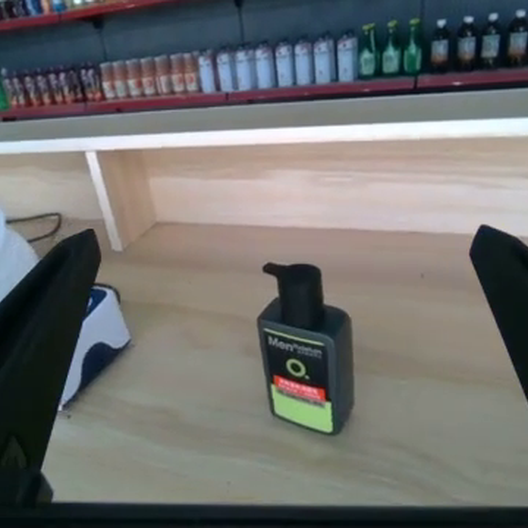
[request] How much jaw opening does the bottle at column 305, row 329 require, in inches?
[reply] 2.7 inches
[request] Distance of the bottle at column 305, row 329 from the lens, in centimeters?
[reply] 34.2 centimeters
